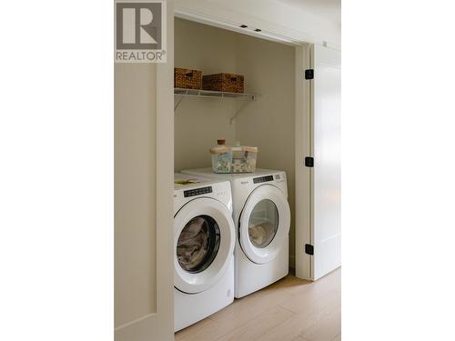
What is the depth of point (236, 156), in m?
2.981
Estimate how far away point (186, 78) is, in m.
2.914
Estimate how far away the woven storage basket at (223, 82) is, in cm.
323.0
